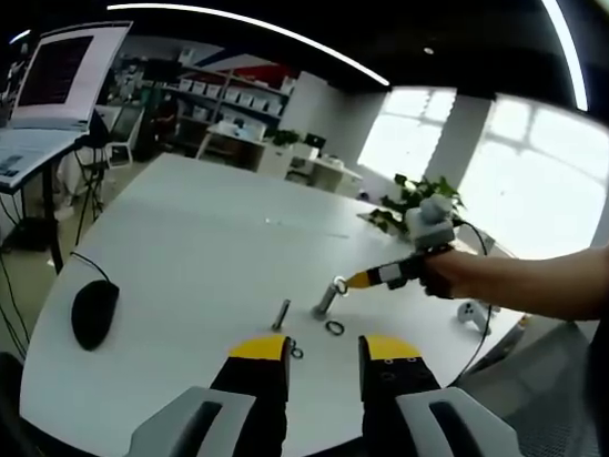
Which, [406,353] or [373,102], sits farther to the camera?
[373,102]

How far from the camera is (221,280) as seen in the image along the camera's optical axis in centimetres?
38.6

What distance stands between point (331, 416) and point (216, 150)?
17.267 ft

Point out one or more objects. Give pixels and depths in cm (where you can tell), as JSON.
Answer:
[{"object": "upright stud", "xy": [326, 298], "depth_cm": 38.4}, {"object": "spare washer", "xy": [335, 327], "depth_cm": 37.6}, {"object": "black mouse", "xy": [95, 312]}, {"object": "loose bolt", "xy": [282, 314], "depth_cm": 31.8}, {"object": "white table", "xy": [195, 251], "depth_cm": 43.0}]

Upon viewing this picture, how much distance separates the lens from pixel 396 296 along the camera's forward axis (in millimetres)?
543

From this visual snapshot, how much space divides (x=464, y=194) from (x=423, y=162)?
2.993 ft

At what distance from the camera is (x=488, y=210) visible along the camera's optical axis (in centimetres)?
206.3

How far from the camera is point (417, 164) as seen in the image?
3160 mm

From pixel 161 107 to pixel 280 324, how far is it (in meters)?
4.819

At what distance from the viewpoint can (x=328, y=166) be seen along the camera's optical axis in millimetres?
3638

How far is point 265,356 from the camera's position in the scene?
8.5 cm

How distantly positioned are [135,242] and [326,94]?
622.8 centimetres

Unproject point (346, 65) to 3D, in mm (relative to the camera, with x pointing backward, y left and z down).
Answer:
(-4692, -958, -4001)

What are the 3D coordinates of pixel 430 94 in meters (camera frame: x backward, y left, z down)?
(-3.056, -2.077, -2.276)

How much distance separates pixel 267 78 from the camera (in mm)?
4961

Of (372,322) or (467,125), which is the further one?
(467,125)

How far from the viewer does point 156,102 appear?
327.5 cm

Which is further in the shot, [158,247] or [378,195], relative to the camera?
[378,195]
